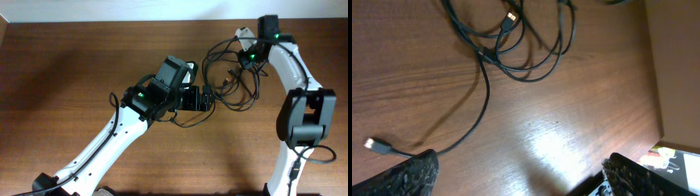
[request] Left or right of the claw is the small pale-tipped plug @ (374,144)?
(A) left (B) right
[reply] A
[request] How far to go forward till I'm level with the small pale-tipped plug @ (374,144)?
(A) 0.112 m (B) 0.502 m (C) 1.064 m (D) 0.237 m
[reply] A
